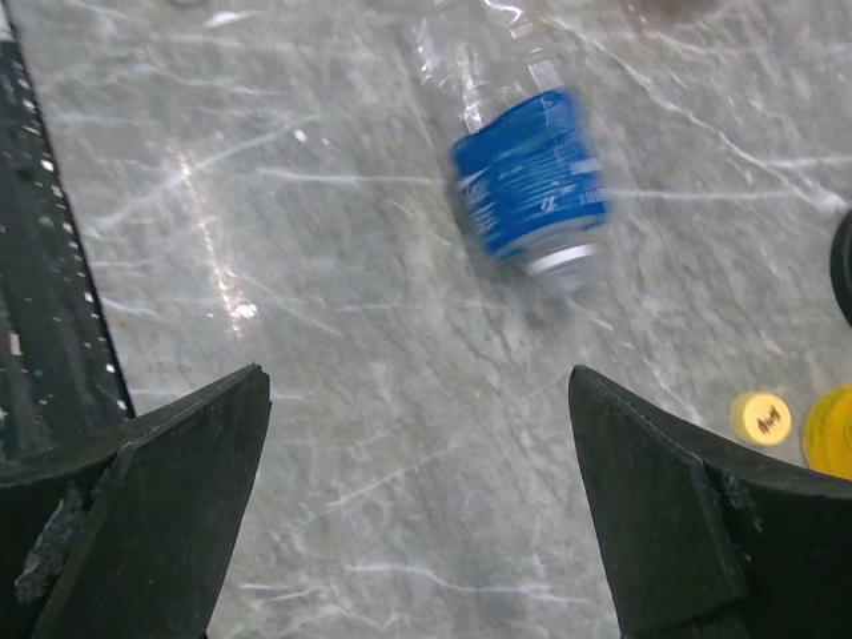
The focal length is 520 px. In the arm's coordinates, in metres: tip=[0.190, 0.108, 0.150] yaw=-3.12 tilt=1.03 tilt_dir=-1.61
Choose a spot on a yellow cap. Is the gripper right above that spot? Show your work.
Yellow cap: pixel (762, 420)
Where the gripper would land: (406, 388)
Offset right in the picture ~ 0.202 m
Offset up in the picture ~ -0.018 m
Picture right, in the arm's axes = (cos(yaw), sin(yaw)) = (cos(-3.12), sin(-3.12)) = (-1.000, -0.022)
Picture up, in the arm's axes = (-sin(yaw), cos(yaw)) = (0.022, -1.000)
Move = offset right * picture right + offset up * picture up = 0.202 * (-1.000, -0.022) + (-0.018) * (0.022, -1.000) = (-0.202, 0.014) m
Target = tip + move = (0.190, 0.108) + (-0.202, 0.014) = (-0.012, 0.122) m
Length of the move = sqrt((-0.202)**2 + 0.014**2) = 0.202 m
Lined up (within 0.02 m)? 0.202 >= 0.02, so no
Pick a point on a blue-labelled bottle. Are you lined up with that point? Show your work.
Blue-labelled bottle: pixel (537, 176)
Where the gripper would land: (406, 388)
Offset right in the picture ~ 0.061 m
Offset up in the picture ~ 0.100 m
Picture right, in the arm's axes = (cos(yaw), sin(yaw)) = (cos(-3.12), sin(-3.12)) = (-1.000, -0.022)
Picture up, in the arm's axes = (-sin(yaw), cos(yaw)) = (0.022, -1.000)
Move = offset right * picture right + offset up * picture up = 0.061 * (-1.000, -0.022) + 0.100 * (0.022, -1.000) = (-0.059, -0.101) m
Target = tip + move = (0.190, 0.108) + (-0.059, -0.101) = (0.131, 0.007) m
Length of the move = sqrt((-0.059)**2 + (-0.101)**2) = 0.117 m
Lined up (within 0.02 m)? 0.117 >= 0.02, so no
